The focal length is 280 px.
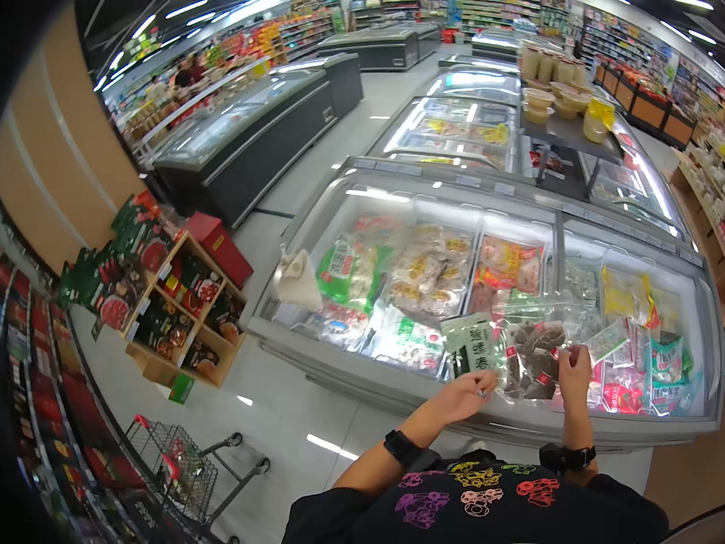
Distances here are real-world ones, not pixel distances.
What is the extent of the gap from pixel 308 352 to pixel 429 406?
46.5 cm

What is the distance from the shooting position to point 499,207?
0.937 meters

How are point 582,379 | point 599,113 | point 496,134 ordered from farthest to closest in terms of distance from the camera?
point 496,134, point 599,113, point 582,379

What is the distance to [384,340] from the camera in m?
0.837

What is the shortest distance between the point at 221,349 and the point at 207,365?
157 mm

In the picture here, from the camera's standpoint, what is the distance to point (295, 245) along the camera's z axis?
34.76 inches

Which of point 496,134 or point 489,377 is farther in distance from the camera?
point 496,134

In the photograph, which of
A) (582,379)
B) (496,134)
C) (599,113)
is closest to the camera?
(582,379)

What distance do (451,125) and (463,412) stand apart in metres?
1.802

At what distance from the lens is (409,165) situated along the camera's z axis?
3.467 feet

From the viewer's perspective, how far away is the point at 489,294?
3.204ft

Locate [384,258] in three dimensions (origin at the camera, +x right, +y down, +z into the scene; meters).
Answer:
(0.081, -0.048, 1.040)

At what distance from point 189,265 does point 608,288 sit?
6.630 ft

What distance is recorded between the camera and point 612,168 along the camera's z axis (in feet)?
3.809

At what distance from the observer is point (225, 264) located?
5.467 ft

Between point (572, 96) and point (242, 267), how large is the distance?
2143 millimetres

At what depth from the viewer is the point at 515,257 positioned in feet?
3.168

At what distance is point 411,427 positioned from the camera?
38.2cm

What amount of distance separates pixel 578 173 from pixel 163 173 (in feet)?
10.519

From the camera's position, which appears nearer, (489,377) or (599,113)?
(489,377)

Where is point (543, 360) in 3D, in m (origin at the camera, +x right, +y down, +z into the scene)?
(0.321, 0.163, 0.406)

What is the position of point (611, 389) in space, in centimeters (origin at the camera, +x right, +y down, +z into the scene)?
(79.8, 39.7, 57.4)
